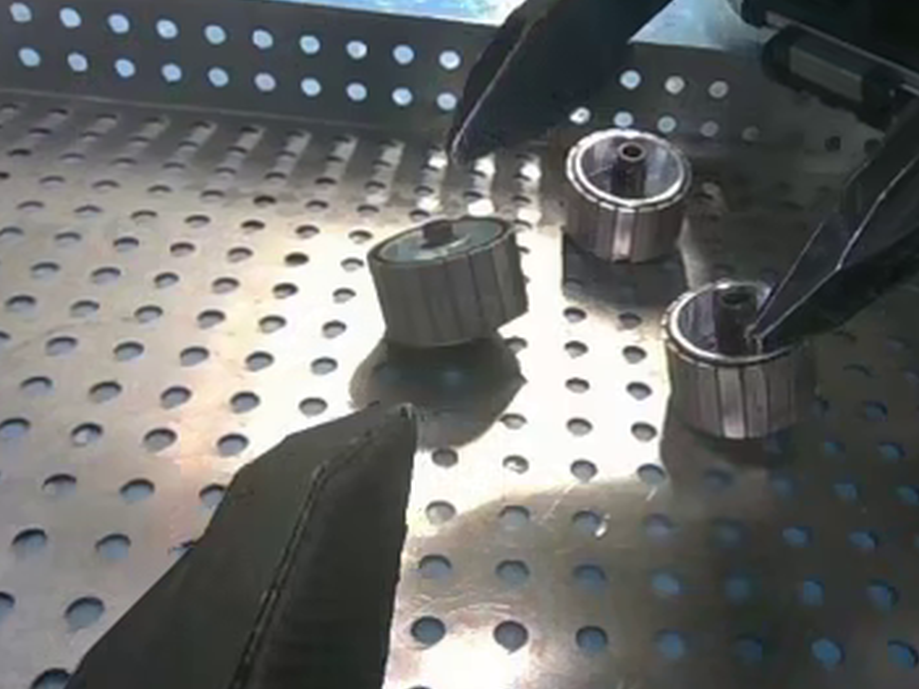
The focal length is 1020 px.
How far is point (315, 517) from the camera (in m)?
0.077
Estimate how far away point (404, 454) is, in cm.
10.0
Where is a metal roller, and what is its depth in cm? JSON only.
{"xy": [446, 279], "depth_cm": 23.7}
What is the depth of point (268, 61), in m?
0.331
